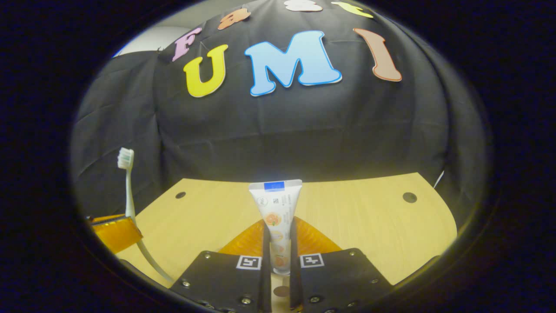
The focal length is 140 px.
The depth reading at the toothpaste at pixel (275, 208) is 12.2 cm.
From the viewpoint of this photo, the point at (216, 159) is 62.9 cm away.
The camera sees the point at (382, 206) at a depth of 26.3 cm.
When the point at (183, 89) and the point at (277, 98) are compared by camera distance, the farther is the point at (183, 89).
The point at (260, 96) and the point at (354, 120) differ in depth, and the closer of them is the point at (354, 120).
